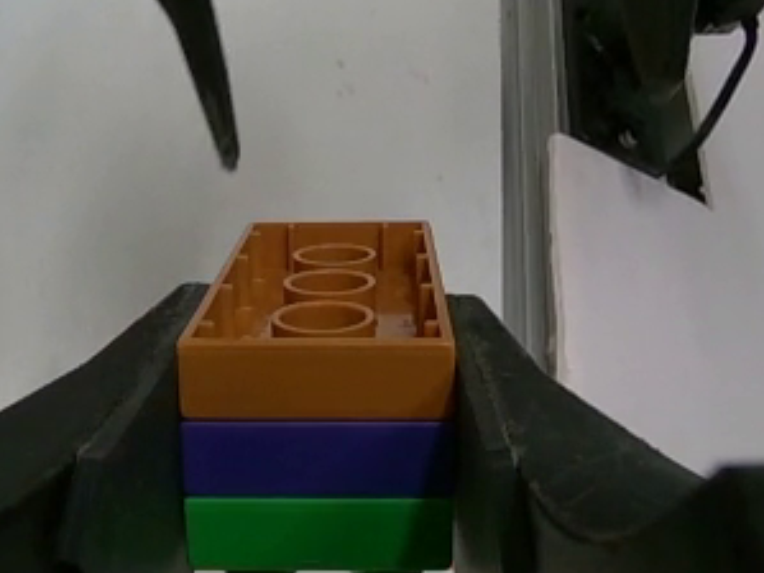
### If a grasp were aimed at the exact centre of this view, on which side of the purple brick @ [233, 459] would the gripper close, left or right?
Right

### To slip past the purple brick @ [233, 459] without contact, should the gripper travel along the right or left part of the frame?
Right

